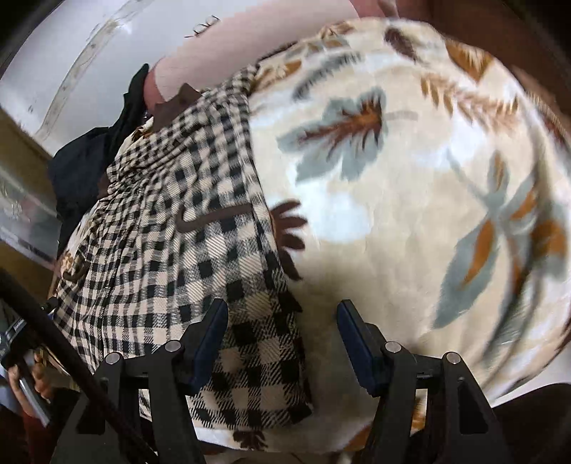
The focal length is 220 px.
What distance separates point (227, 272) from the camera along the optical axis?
15.6 cm

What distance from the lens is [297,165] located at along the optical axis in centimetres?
19.1

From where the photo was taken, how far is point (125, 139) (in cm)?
51.4

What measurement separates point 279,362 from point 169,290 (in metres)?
0.12

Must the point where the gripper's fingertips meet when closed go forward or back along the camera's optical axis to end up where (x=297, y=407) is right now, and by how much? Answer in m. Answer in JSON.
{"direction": "back", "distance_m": 0.026}

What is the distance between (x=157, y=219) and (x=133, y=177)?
0.722 feet

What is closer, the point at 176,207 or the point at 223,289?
the point at 223,289

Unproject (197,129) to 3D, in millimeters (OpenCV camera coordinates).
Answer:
(-129, -178, 289)

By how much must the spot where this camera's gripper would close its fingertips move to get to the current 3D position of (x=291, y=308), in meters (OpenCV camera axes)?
(0.005, 0.004, 0.005)

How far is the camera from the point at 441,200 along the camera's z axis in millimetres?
122

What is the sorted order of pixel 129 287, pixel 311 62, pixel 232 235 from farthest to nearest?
pixel 311 62 → pixel 129 287 → pixel 232 235

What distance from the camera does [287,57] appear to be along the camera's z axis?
1.250 feet

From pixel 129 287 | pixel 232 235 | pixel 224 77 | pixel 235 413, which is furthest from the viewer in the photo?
pixel 224 77

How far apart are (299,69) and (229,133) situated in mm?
221

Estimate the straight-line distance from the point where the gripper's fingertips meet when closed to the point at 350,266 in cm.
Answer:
4.8

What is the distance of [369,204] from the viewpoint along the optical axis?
5.75 inches

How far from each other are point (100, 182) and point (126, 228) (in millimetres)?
274

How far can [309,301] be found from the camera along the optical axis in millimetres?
134

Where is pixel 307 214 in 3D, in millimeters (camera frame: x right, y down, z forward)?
(19, -23, 164)

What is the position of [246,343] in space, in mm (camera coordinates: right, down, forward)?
(-23, 64, 130)

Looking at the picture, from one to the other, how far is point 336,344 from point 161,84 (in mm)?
778

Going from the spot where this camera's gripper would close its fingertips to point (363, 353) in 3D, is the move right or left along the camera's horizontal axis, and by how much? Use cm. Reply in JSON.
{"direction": "right", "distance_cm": 3.1}

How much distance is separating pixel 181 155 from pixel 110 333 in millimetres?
269

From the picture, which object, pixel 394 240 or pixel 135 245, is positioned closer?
pixel 394 240

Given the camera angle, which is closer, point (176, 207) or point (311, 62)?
point (176, 207)

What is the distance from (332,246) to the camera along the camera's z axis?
14.4cm

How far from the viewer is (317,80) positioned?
262 millimetres
